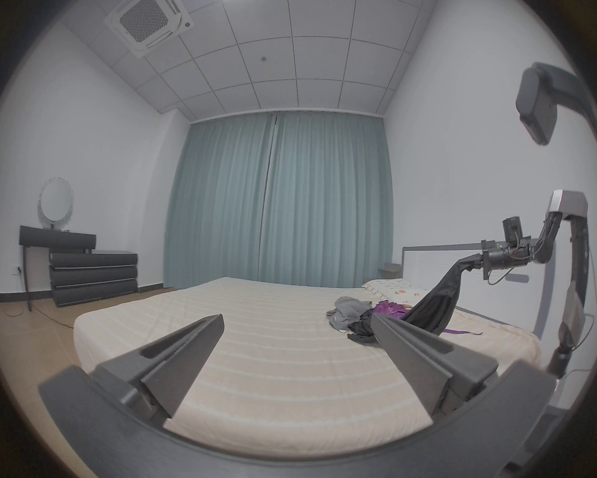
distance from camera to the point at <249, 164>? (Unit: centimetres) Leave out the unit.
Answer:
209.0
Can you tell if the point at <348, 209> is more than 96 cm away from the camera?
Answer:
yep
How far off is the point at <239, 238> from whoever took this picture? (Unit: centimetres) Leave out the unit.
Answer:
201.4
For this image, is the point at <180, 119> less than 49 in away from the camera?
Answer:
nope
